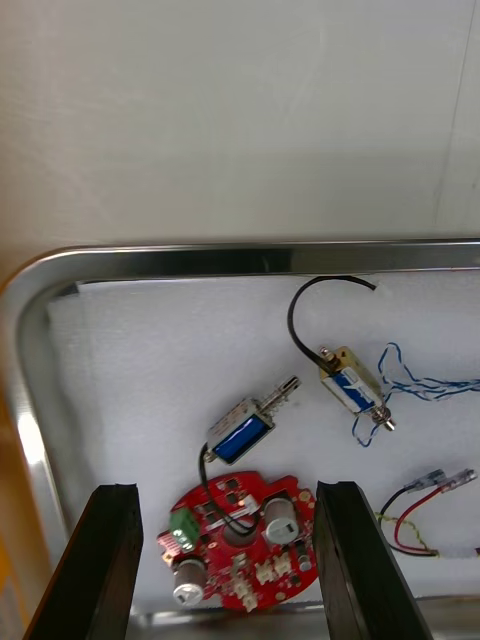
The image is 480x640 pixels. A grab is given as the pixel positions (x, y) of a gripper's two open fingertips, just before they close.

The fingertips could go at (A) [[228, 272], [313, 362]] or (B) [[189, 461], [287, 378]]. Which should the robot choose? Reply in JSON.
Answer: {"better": "B", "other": "misses"}

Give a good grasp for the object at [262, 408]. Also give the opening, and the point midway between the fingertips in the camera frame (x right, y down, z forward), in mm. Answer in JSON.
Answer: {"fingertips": [[215, 400], [270, 442]], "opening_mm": 38, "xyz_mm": [7, 54, 190]}

